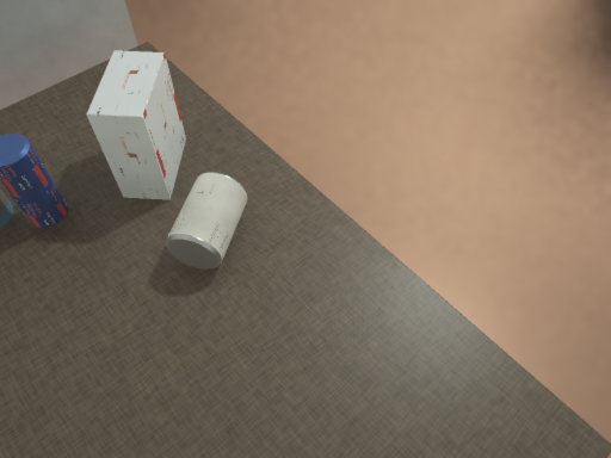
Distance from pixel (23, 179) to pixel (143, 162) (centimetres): 14.3
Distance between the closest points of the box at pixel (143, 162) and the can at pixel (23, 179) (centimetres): 7.6
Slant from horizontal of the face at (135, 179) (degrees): 90
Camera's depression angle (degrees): 55
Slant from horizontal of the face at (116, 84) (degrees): 0
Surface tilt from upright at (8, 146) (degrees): 90
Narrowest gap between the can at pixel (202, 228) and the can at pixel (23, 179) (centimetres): 17.0
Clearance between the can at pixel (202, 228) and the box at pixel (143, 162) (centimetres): 4.3
